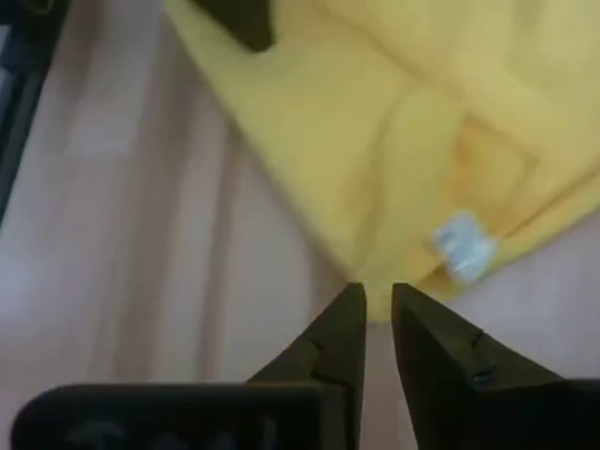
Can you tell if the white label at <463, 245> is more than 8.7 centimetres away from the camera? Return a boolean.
True
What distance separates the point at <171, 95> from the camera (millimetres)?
206
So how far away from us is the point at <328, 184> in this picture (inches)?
6.8
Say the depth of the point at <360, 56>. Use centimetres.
19.2
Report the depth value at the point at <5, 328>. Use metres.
0.177
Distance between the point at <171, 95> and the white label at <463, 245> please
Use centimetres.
15.4
